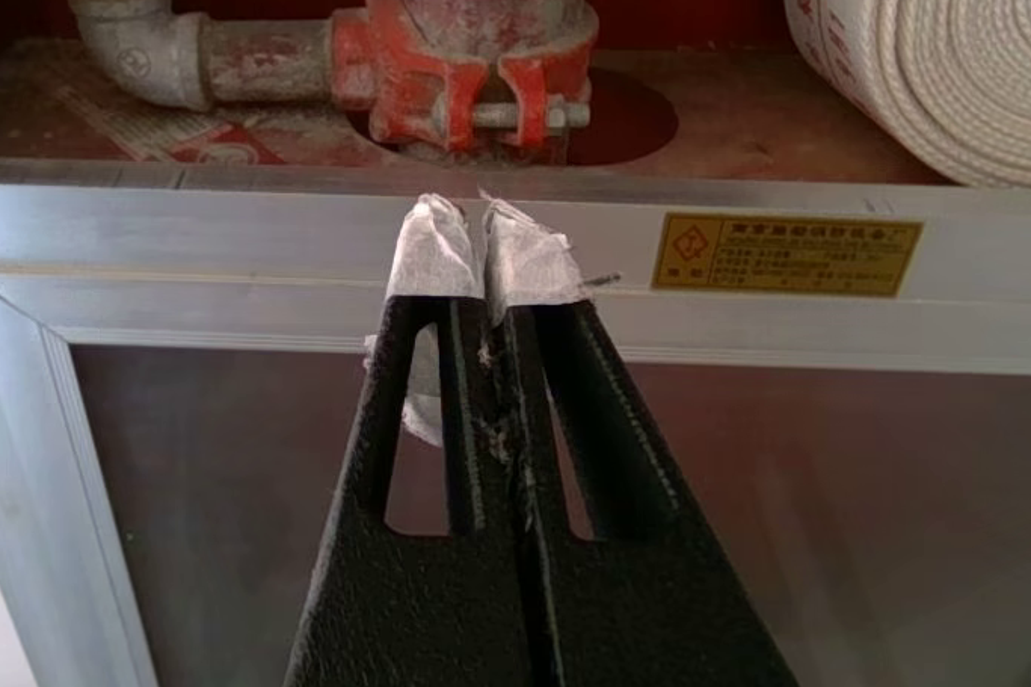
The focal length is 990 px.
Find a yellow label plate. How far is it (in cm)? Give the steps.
Pixel: (785, 254)
Edges: (658, 250), (910, 260)
Apparent span = sqrt((910 - 658)**2 + (260 - 250)**2) = 252 px
True span ~ 9.4 cm
Distance = focal length * true span / apparent span = 990 * 9.4 / 252 = 36.9 cm
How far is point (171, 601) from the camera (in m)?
0.52
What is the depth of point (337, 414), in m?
0.43
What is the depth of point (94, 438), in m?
0.44
